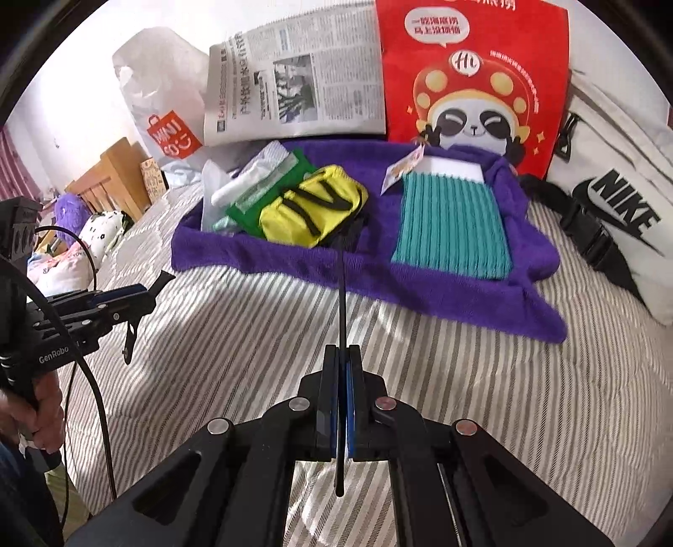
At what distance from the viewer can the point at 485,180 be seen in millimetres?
249

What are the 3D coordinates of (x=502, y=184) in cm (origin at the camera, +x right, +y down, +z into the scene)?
(17.2, -10.9, 22.3)

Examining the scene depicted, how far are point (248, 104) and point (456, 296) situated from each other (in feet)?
1.244

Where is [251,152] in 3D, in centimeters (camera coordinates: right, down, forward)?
(-15.7, -23.2, 38.9)

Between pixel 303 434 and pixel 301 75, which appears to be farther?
pixel 301 75

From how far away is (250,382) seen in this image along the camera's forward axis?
17.3 centimetres

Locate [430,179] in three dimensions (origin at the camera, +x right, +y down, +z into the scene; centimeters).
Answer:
(8.2, -9.8, 21.6)

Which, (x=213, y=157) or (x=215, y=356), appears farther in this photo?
(x=213, y=157)

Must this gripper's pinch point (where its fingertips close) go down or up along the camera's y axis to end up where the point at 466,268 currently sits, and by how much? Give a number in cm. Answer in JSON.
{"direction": "up", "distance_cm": 4.9}

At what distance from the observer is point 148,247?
311mm

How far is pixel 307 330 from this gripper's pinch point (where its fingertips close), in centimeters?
7.0

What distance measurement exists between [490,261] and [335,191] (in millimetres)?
162

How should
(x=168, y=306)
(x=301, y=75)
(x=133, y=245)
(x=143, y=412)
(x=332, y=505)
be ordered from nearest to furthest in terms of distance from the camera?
(x=332, y=505) → (x=143, y=412) → (x=168, y=306) → (x=301, y=75) → (x=133, y=245)

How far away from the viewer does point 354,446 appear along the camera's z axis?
64mm

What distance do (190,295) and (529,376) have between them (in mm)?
310

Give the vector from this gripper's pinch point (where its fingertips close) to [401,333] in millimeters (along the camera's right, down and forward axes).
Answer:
(42, -2, 52)

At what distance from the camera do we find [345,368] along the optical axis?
104 millimetres

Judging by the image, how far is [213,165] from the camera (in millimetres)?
244

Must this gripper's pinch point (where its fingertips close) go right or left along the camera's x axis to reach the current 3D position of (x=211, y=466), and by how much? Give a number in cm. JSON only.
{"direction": "left", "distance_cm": 3.4}

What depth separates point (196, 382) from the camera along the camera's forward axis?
176mm

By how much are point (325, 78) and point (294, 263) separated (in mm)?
263

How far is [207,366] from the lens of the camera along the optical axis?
0.185 metres

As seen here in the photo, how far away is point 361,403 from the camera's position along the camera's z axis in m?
0.078

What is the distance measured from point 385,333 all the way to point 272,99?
1.162 ft

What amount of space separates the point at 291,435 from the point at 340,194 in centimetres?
22.7

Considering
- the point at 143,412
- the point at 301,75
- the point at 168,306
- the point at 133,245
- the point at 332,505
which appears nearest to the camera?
the point at 332,505

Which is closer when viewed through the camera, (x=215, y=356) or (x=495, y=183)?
(x=215, y=356)
